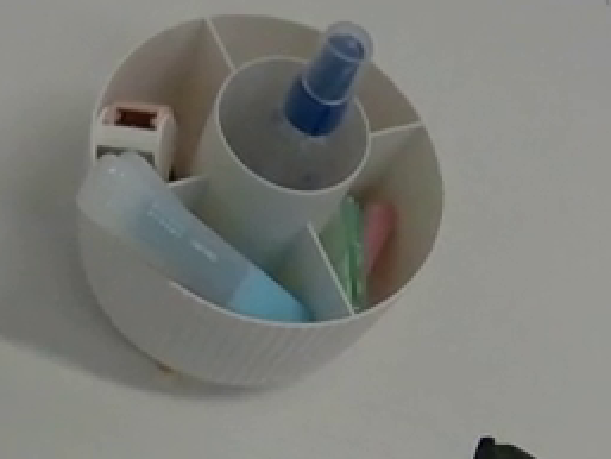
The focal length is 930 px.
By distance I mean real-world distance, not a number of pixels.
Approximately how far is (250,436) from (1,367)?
115mm

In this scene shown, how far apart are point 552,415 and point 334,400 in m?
0.118

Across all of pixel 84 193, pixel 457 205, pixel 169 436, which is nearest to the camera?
pixel 84 193

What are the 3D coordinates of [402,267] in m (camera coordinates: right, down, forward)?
(0.042, 0.017, 0.410)

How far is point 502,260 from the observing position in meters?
0.511

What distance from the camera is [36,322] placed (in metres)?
0.413

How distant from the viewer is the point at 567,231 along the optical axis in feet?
1.760

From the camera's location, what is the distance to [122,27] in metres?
0.512

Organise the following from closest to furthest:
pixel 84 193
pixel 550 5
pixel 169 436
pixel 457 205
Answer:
1. pixel 84 193
2. pixel 169 436
3. pixel 457 205
4. pixel 550 5

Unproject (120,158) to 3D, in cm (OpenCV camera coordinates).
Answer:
(-6.4, -2.4, 32.1)

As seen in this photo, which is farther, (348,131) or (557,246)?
(557,246)

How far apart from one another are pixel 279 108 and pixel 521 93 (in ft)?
0.851

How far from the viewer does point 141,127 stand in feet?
1.257

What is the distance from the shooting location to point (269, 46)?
1.383 feet

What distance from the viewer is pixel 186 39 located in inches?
15.97

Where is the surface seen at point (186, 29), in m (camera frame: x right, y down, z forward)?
(-0.050, -0.083, 0.402)

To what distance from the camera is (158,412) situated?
40.9cm

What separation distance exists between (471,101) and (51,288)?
0.275 meters

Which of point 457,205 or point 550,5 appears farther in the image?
point 550,5

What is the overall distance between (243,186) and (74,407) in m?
0.132

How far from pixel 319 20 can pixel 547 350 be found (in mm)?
229

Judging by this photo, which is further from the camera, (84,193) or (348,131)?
(348,131)

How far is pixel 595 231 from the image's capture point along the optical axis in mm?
543
